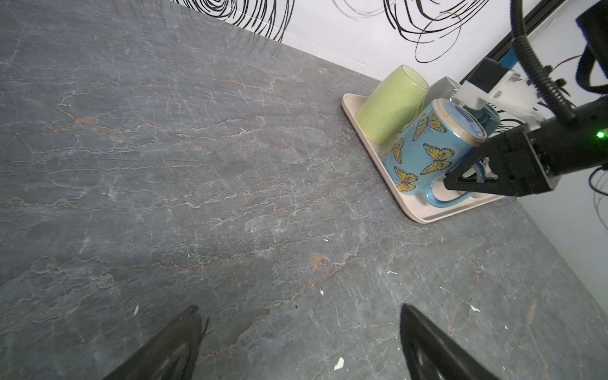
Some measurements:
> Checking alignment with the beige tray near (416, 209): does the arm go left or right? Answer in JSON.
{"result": "right"}
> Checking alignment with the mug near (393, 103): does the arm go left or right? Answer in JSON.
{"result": "right"}
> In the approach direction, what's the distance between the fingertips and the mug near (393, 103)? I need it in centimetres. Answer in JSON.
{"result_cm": 30}
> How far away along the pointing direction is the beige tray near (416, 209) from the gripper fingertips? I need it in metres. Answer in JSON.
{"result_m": 0.23}
